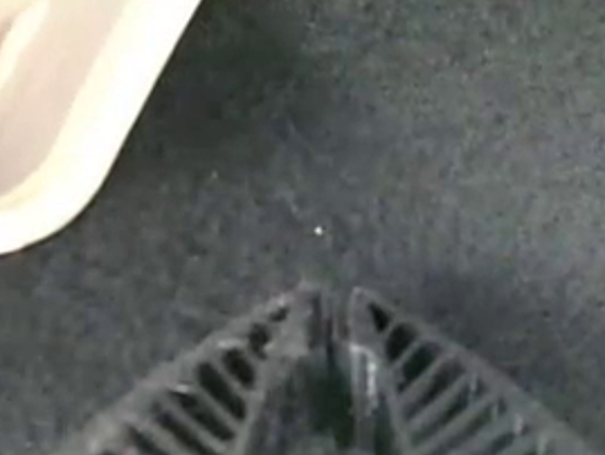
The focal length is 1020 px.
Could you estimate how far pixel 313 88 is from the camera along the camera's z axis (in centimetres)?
15.3

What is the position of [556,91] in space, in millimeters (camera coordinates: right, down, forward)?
(39, -21, 153)

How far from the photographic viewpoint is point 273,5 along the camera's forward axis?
156 millimetres

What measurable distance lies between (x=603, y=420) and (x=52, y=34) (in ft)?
0.299

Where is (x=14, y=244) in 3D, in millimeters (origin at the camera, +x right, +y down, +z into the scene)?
(-40, 2, 148)

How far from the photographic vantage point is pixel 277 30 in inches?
6.10

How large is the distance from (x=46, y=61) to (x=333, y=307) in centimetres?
5.2

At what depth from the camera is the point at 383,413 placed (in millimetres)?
110

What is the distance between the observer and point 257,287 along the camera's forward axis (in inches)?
5.85

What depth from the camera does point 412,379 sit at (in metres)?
0.113

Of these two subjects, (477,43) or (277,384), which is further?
(477,43)

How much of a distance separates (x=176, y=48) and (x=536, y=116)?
0.055 m

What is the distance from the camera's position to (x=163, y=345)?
0.148m

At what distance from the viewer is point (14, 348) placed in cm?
14.8

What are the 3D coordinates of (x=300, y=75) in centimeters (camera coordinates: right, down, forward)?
(0.0, -2.3, 15.4)

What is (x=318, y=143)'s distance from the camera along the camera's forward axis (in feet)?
0.499

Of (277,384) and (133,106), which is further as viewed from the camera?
(133,106)

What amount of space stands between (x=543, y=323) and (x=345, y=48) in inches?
2.00

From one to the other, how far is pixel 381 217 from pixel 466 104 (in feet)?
0.071
